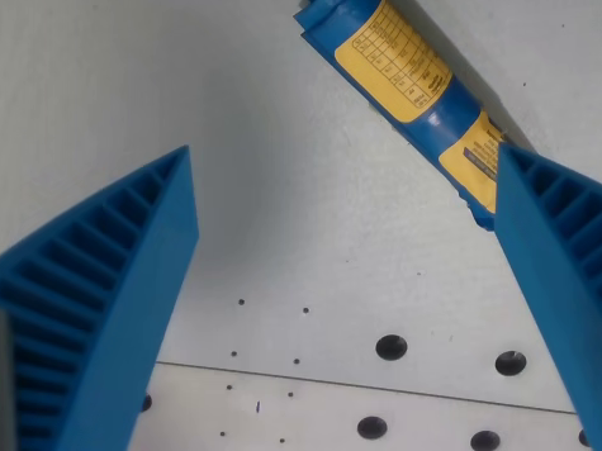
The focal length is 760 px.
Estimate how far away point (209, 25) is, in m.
0.35
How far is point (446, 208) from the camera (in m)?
0.39
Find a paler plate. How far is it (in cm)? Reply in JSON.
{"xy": [320, 412], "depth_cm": 44.7}
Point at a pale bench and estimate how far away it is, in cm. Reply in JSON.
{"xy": [105, 58], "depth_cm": 35.6}
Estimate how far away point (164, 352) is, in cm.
42.5
